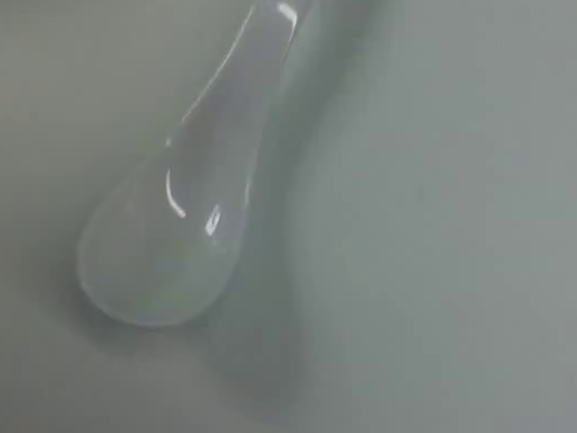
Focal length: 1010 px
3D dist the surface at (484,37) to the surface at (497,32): 0.004m.
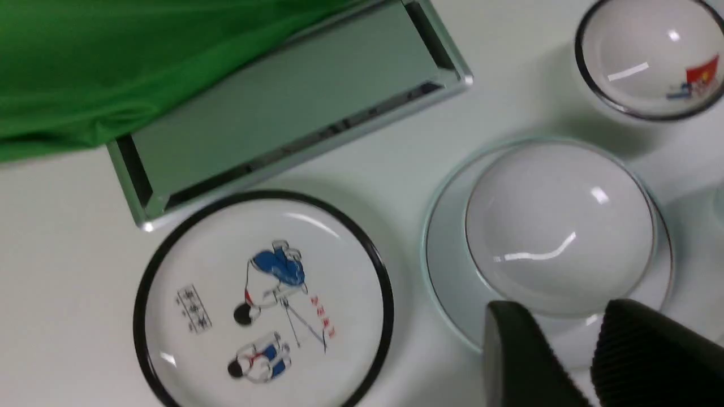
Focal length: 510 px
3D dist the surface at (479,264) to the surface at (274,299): 0.154m.
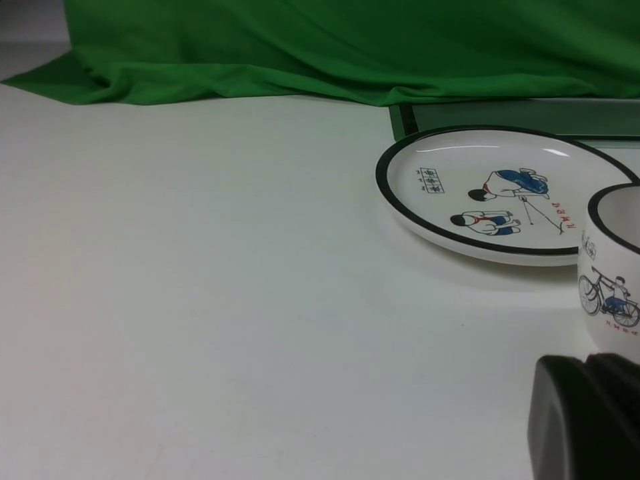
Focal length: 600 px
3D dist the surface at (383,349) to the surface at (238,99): 0.375m.
